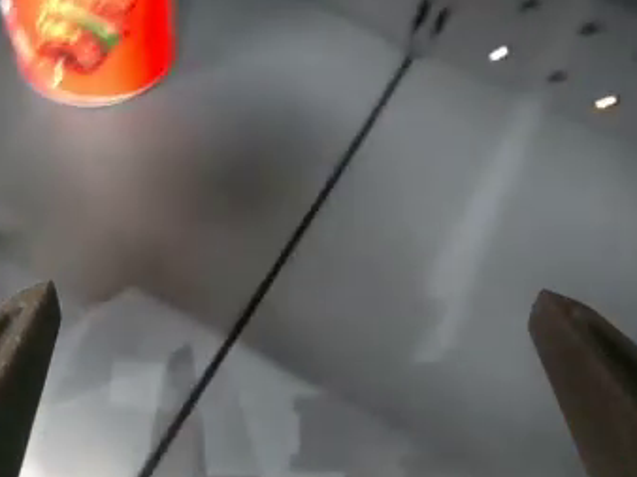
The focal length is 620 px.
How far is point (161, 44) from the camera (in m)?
0.265
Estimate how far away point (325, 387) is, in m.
0.226
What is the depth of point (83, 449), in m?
0.210
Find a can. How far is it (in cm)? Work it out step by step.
Location: (89, 31)
Opposite edges: (14, 45), (174, 45)
Size in the image = 174 - 14 = 160 px
Physical size: about 6.6 cm
Distance from the camera = focal length * physical size / size in the image = 620 * 6.6 / 160 = 25.6 cm
